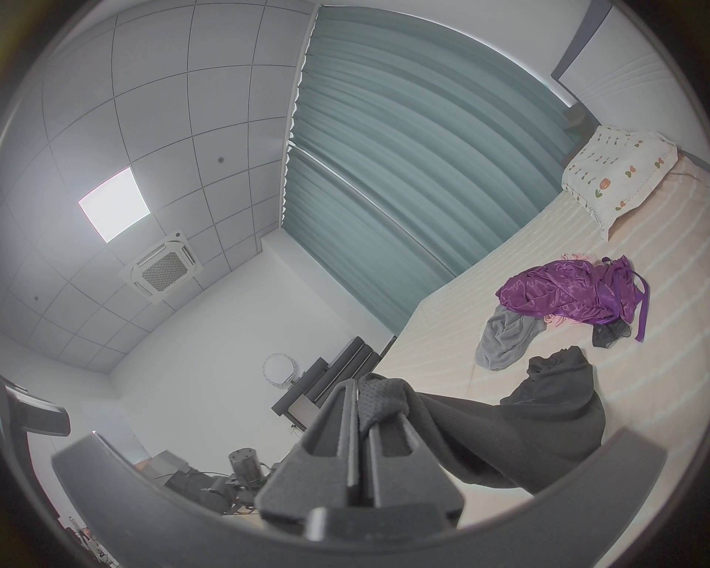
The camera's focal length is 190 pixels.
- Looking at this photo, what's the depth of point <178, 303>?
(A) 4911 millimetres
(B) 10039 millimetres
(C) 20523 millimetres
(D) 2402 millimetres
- D
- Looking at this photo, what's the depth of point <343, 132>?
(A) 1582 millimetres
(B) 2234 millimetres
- A
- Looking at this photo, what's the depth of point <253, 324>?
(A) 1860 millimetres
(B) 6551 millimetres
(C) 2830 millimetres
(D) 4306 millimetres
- C
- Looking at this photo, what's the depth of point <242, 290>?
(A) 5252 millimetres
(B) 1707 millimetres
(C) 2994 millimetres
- C
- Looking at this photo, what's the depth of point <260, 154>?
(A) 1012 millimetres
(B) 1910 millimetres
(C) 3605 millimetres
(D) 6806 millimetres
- B
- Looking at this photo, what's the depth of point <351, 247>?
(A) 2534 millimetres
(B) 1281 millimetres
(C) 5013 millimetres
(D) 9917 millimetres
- A
